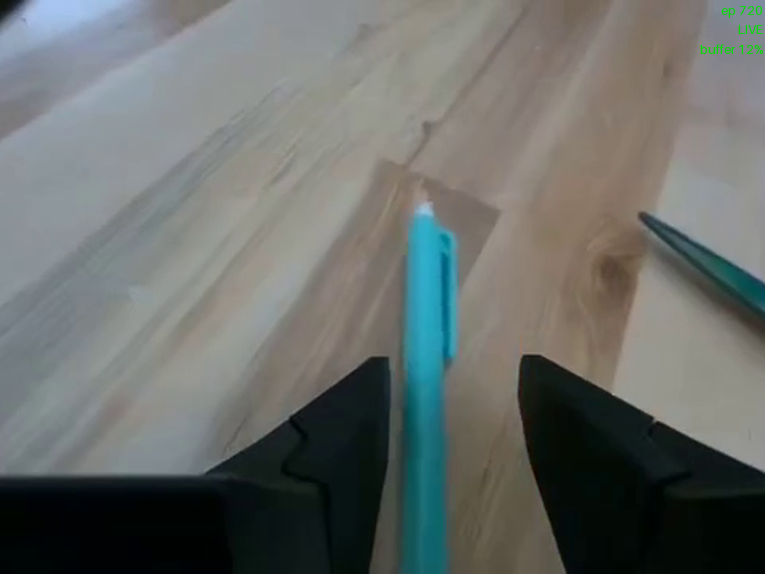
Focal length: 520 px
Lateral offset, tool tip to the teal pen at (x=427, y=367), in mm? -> 6 mm to the left.
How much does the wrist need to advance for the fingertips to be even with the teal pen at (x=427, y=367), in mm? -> 8 mm.
